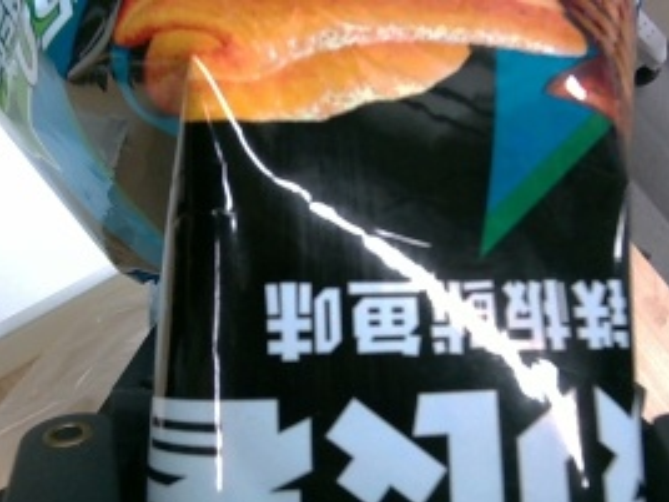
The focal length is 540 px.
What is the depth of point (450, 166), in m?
0.06
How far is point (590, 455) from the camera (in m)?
0.06
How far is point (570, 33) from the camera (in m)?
0.06
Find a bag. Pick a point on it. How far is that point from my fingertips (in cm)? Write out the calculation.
Where the fingertips would meet: pixel (349, 330), depth ~ 11.2 cm
Bag: pixel (388, 300), depth ~ 6.0 cm
Ahead = object depth - fingertip depth = 6.0 - 11.2 = -5.2 cm
Right of the fingertips ~ 0.0 cm
Down from the fingertips ~ -0.6 cm
Total distance = sqrt(ahead**2 + right**2 + down**2) = sqrt((-5.2)**2 + 0.0**2 + (-0.6)**2) = 5.2 cm
